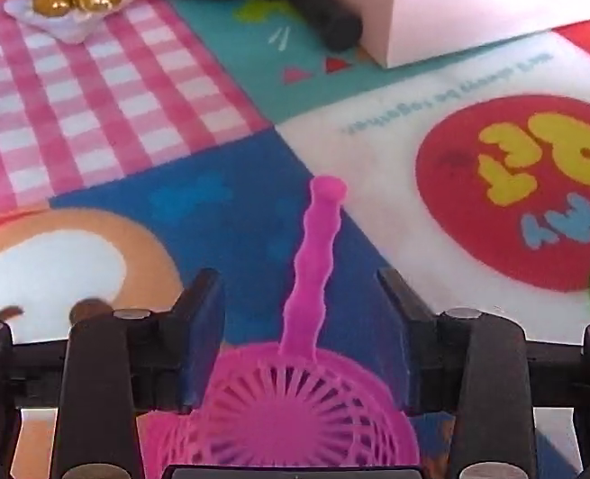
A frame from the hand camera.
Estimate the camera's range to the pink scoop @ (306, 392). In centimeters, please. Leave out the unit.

20.2

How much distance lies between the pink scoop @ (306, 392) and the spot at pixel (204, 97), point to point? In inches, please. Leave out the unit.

6.6

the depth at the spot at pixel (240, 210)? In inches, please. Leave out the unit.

10.7

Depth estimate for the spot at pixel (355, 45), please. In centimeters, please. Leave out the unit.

35.0

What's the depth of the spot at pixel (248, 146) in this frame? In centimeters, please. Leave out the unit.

29.6

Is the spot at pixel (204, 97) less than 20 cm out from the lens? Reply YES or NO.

NO.

